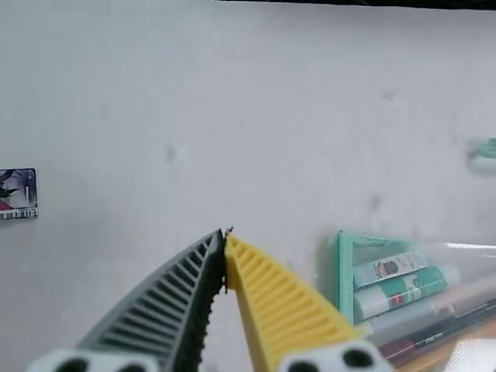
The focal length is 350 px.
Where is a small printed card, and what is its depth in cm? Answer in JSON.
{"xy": [17, 194], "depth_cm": 32.6}
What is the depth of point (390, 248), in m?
0.288
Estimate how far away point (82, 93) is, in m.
0.369
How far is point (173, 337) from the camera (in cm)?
8.3
